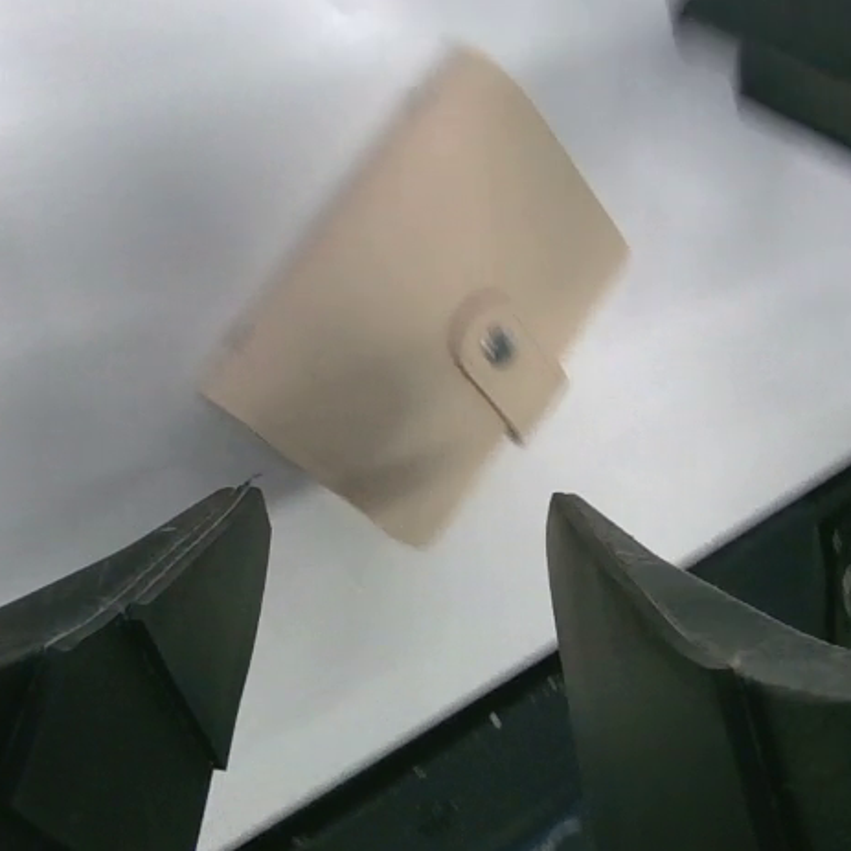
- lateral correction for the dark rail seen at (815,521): Right: 17 cm
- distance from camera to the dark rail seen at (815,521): 33 cm
